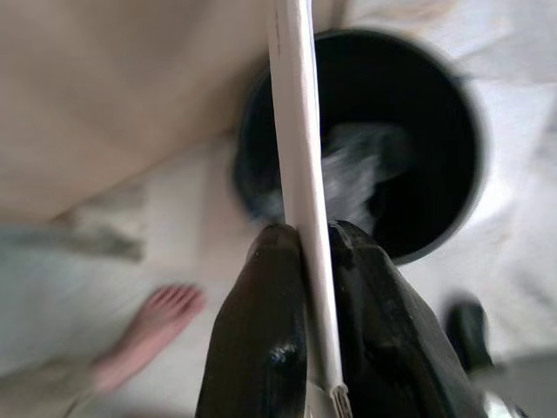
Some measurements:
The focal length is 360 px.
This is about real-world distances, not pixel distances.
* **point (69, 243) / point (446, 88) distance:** 75 cm
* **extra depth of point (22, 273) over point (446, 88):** 36 cm
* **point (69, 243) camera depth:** 74 cm
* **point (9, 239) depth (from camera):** 79 cm
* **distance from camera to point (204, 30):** 40 cm
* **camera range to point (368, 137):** 57 cm
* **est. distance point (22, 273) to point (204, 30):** 72 cm
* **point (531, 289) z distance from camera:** 64 cm
